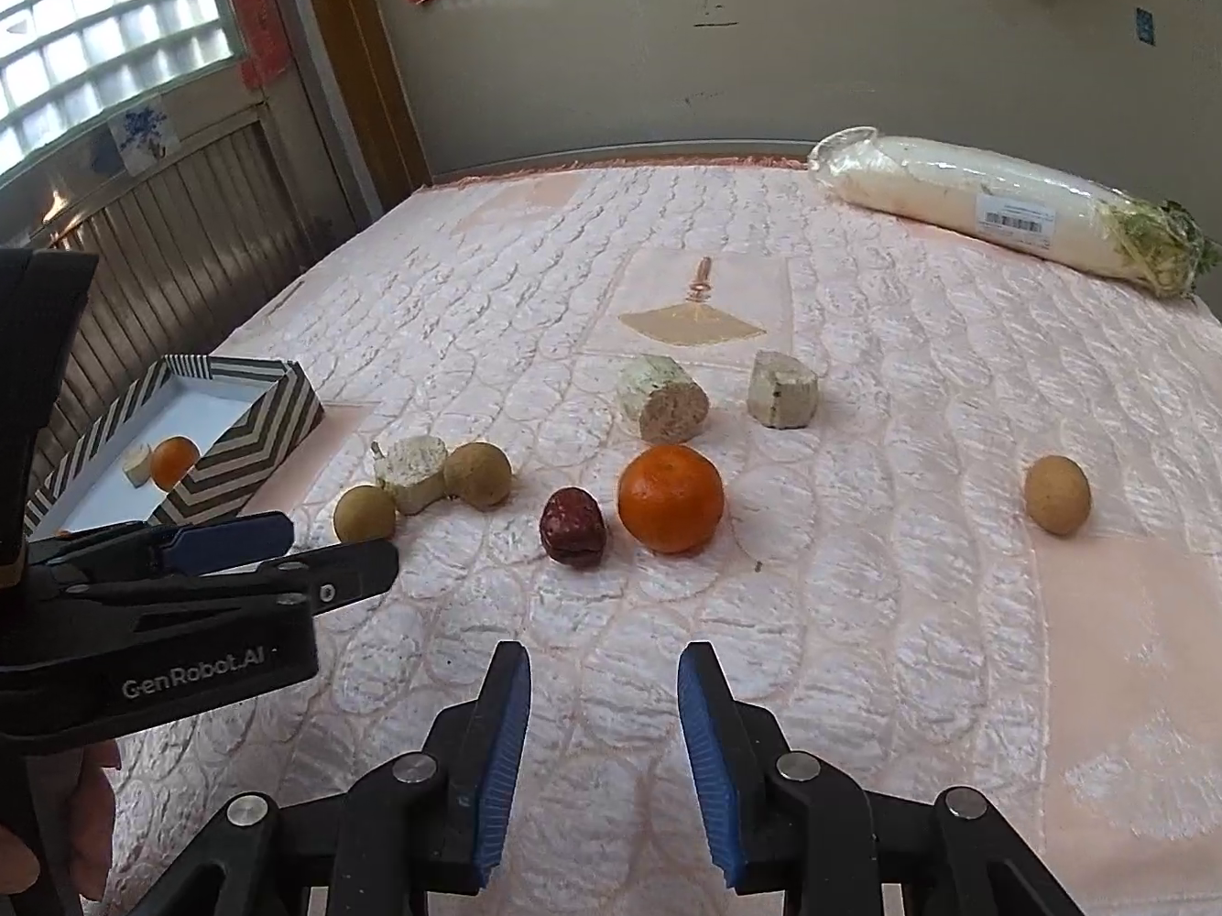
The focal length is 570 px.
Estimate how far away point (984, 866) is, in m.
0.051
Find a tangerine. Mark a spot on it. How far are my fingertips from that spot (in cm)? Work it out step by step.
Where the fingertips would meet: at (597, 672), depth ≈ 12.9 cm
Tangerine: at (669, 501), depth ≈ 16.8 cm
Forward = object depth − fingertip depth = 16.8 − 12.9 = 3.9 cm
Right of the fingertips ≈ 2.2 cm
Down from the fingertips ≈ -4.1 cm
Distance = √(forward² + right² + down²) = √(3.9² + 2.2² + (-4.1)²) = 6.1 cm
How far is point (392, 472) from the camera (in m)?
0.211
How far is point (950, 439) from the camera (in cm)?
19.2
